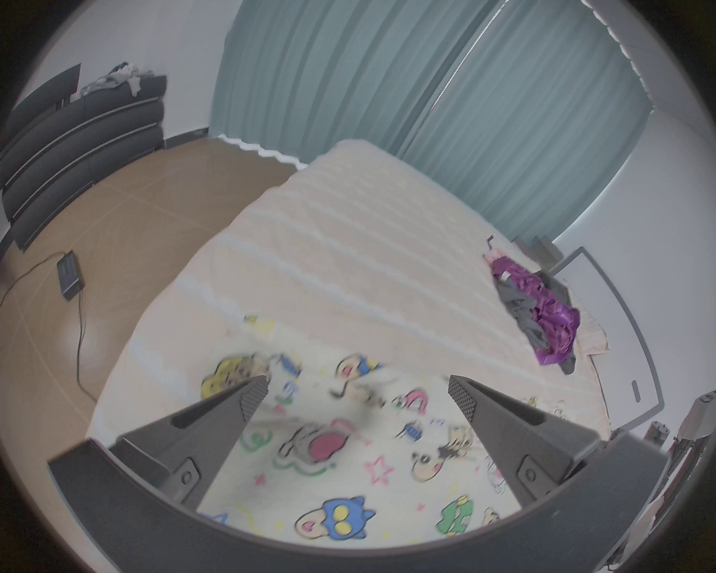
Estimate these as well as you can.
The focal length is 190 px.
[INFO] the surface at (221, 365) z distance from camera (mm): 125
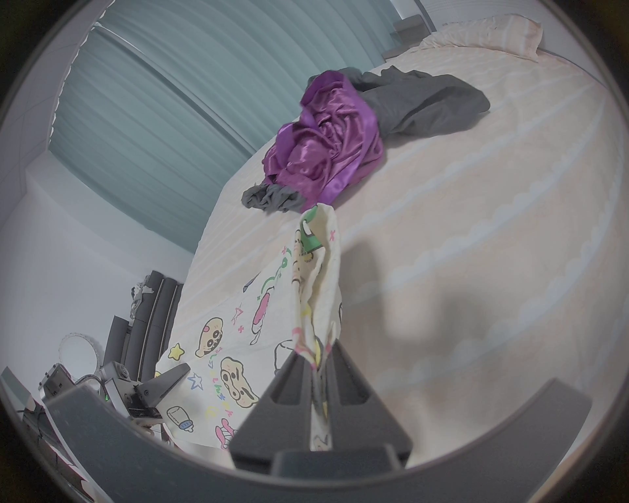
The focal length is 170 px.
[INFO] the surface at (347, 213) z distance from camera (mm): 213
